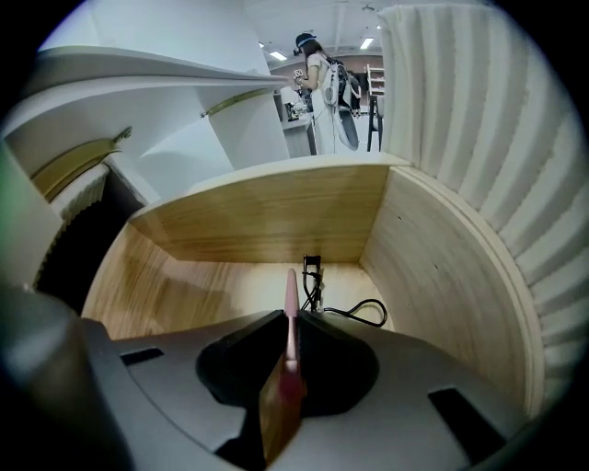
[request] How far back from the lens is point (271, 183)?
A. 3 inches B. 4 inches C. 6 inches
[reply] A
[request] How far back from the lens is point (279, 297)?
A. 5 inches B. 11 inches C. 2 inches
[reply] A
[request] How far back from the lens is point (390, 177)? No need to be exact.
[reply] 2 inches
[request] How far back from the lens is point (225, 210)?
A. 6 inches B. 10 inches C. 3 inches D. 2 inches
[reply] C
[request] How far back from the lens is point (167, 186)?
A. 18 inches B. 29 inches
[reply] A
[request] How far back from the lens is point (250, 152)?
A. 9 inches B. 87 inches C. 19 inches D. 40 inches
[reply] C
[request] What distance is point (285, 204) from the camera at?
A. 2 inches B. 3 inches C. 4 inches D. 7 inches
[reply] B
